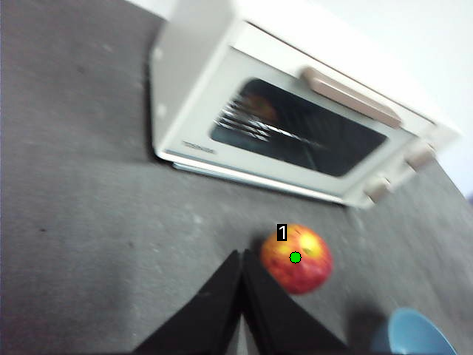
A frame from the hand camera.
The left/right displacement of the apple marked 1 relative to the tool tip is 0.054 metres right.
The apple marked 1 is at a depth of 0.346 metres.
